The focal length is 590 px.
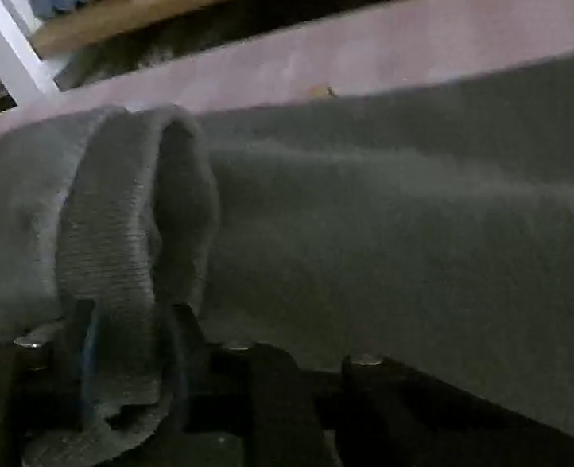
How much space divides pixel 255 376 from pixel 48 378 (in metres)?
0.032

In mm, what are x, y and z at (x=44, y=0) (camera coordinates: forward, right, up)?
(501, -224, 223)

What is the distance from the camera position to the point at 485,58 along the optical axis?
0.263 m

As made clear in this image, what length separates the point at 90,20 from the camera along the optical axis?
1.508ft

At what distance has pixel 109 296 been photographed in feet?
0.412

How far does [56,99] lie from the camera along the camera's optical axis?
460mm

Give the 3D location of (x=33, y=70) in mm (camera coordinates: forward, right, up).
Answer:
(469, -216, 142)

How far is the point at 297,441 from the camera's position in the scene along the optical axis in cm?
7.1

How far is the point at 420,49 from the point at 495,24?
4.4 cm

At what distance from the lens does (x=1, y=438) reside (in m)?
0.063

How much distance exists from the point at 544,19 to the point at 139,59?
35.9 cm

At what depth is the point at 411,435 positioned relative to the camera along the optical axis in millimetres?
72

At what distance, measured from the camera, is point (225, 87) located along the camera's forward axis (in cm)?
34.8

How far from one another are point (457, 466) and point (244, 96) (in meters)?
0.285

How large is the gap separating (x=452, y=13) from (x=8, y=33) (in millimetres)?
359

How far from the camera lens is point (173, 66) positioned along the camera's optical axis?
409 millimetres

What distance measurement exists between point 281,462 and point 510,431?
3.1 cm

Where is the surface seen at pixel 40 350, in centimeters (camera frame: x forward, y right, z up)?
(9.1, -4.0, -2.0)
